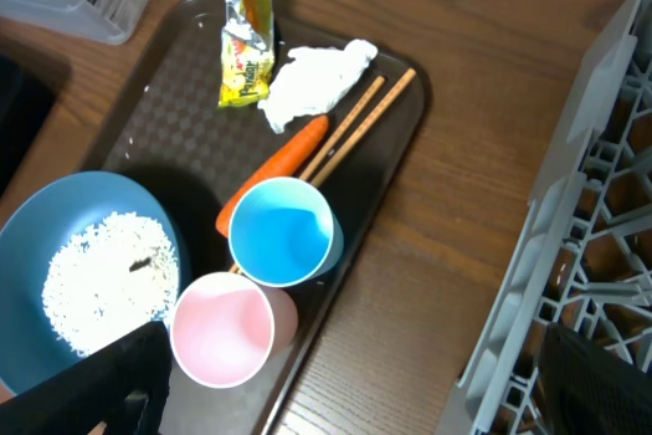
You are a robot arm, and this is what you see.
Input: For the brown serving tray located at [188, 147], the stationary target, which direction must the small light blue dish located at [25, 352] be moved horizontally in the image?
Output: right
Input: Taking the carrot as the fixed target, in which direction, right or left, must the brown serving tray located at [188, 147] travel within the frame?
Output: right
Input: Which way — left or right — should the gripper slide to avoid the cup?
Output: right
